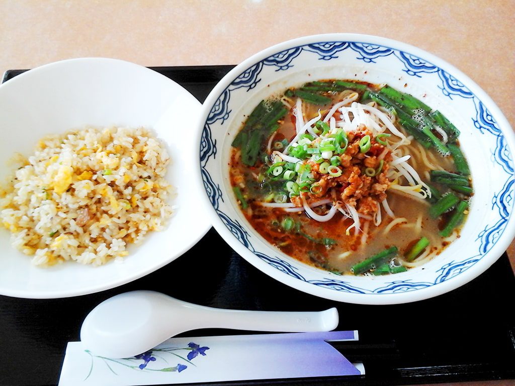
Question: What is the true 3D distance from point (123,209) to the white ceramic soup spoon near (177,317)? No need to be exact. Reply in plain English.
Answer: From point (123,209) to the white ceramic soup spoon near (177,317) it is 10 centimetres.

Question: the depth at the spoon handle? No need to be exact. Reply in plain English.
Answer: The spoon handle lies at roughly 37 centimetres from the camera.

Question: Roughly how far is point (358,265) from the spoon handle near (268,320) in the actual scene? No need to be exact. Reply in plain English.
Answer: In the real scene, point (358,265) and the spoon handle near (268,320) are separated by 7 centimetres, point to point.

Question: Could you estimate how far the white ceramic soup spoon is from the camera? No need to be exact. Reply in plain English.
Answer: The white ceramic soup spoon sits 36 centimetres from the camera.

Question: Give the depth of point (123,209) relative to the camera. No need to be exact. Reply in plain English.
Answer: The depth of point (123,209) is 42 centimetres.

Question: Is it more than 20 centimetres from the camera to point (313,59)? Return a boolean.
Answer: True

